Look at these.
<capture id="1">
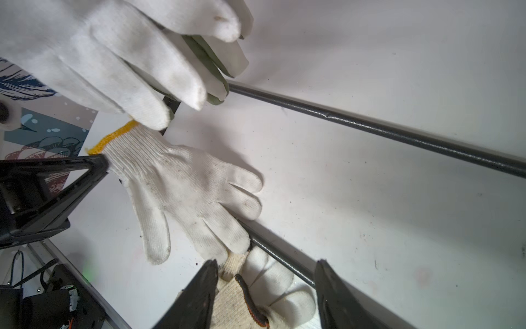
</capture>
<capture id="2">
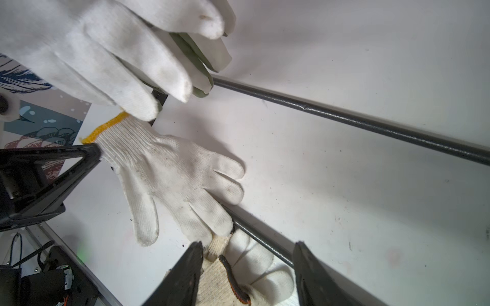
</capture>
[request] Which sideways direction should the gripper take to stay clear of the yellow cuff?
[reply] Right.
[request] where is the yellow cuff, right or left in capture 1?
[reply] Left.
